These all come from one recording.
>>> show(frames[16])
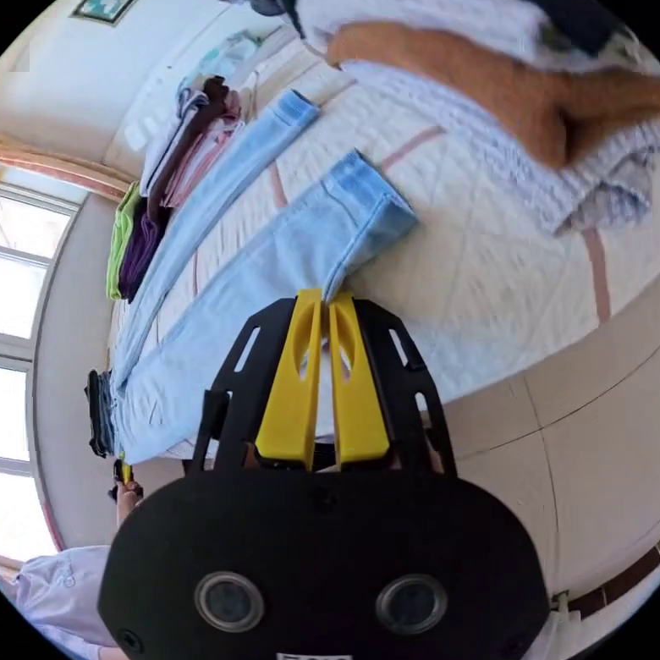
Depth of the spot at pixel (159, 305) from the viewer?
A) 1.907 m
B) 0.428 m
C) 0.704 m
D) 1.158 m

B

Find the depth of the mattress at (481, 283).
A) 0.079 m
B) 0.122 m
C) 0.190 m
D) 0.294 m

B

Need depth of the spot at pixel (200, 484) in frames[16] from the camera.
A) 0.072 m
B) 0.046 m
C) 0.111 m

B

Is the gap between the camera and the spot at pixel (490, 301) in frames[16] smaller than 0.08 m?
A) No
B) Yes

A

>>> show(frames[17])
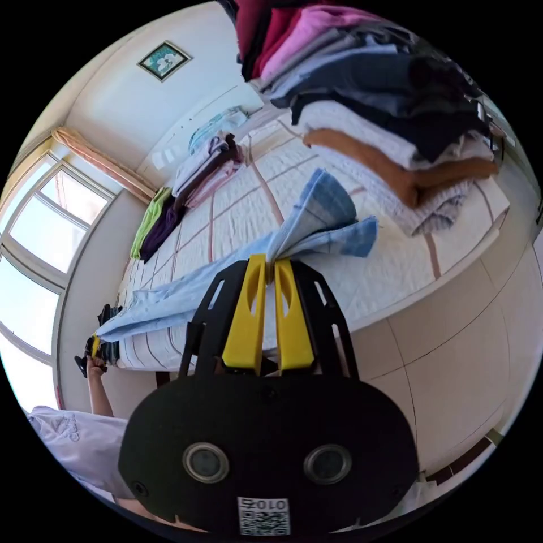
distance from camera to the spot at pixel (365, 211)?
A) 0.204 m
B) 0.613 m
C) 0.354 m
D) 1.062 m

A

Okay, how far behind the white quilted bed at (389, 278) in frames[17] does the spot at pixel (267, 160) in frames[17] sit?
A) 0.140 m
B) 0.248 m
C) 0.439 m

B

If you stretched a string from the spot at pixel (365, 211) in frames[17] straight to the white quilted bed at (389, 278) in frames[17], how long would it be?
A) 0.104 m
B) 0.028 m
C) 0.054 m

A

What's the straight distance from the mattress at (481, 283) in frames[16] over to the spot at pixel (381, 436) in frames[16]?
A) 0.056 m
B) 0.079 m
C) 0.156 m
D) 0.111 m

D

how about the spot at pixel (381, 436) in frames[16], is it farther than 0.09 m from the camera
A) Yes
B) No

B

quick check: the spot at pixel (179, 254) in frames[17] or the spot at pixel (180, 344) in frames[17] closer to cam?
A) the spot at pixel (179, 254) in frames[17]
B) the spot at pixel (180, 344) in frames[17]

B

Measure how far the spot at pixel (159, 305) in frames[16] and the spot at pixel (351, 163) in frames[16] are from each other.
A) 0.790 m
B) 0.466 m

B

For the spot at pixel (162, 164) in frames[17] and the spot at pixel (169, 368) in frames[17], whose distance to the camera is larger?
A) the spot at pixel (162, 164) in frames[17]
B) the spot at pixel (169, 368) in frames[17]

A

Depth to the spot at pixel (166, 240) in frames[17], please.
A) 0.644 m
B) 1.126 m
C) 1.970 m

A

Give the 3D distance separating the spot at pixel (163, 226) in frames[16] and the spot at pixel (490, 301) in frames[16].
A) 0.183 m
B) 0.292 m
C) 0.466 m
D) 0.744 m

D

